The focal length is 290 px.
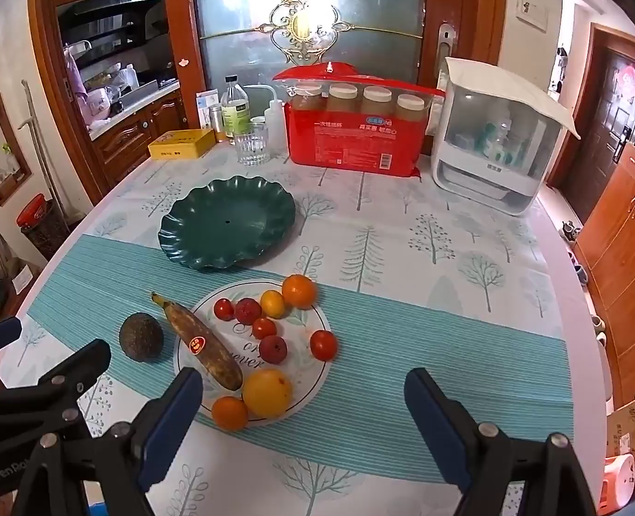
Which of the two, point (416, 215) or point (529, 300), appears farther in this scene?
point (416, 215)

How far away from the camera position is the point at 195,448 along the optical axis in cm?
23.8

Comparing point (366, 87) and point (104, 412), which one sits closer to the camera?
point (104, 412)

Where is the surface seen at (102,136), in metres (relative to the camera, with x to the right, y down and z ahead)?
(-1.105, -0.690, 1.079)

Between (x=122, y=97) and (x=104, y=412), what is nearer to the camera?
(x=104, y=412)

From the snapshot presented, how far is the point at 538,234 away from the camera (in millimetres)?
503

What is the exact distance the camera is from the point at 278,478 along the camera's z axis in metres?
0.224

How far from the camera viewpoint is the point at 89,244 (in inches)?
18.10

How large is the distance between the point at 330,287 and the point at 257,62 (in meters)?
0.668

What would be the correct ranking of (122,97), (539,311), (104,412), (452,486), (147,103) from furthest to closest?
1. (147,103)
2. (122,97)
3. (539,311)
4. (104,412)
5. (452,486)

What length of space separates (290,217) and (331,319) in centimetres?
18.7

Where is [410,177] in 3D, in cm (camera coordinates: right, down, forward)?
(21.0, -18.5, 60.4)

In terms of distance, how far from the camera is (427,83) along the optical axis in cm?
57.8

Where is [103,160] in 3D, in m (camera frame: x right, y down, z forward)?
(-1.119, -0.565, 1.131)

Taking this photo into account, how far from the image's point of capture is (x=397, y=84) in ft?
1.501

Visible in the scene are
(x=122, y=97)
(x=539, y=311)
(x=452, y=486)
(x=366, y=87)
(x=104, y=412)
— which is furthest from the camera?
(x=122, y=97)

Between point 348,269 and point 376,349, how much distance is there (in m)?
0.130

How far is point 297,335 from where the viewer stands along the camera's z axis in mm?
341

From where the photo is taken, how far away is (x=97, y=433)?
0.226 m

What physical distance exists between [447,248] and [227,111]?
0.611 metres

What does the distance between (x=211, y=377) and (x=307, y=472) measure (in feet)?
0.514

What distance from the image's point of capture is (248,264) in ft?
1.377

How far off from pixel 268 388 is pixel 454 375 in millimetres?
228
